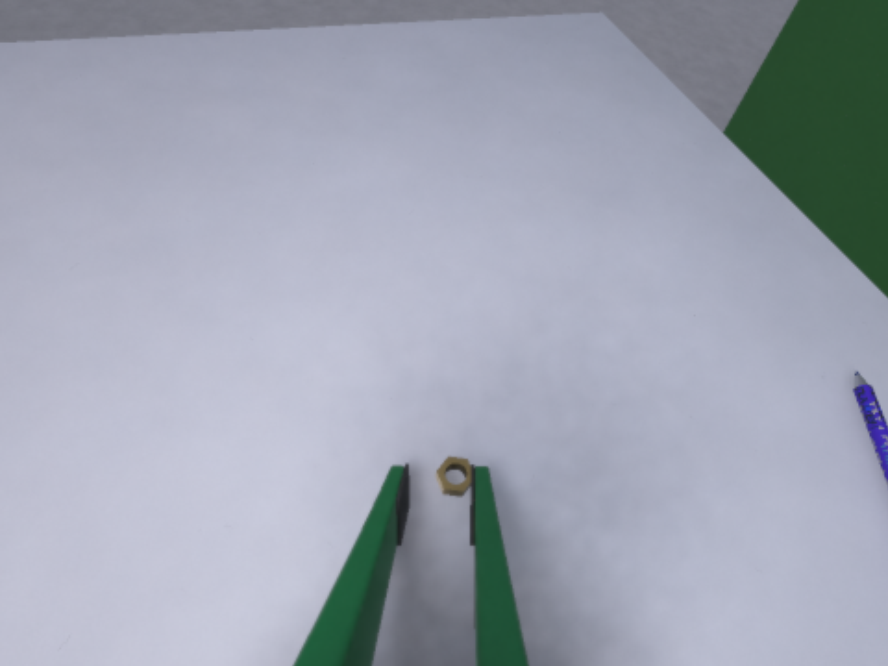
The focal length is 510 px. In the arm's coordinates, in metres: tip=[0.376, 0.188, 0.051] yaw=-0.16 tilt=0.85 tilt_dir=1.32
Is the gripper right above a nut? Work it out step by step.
Nut: pixel (446, 483)
Where the gripper would land if lowered straight down: (438, 496)
Gap right in the image ≈ 0.002 m
Gap up in the image ≈ 0.003 m
Image right, in the arm's axes = (cos(yaw), sin(yaw)) = (cos(-0.16), sin(-0.16)) = (0.987, -0.159)
Image up, in the arm's axes = (-sin(yaw), cos(yaw)) = (0.159, 0.987)
Move = gap right × image right + gap up × image up = 0.002 × (0.987, -0.159) + 0.003 × (0.159, 0.987) = (0.002, 0.003) m
New position = tip + move = (0.376, 0.188) + (0.002, 0.003) = (0.378, 0.191) m
Length of the move = √(0.002² + 0.003²) = 0.004 m
Lined up (within 0.02 m)? 0.004 < 0.02, so yes
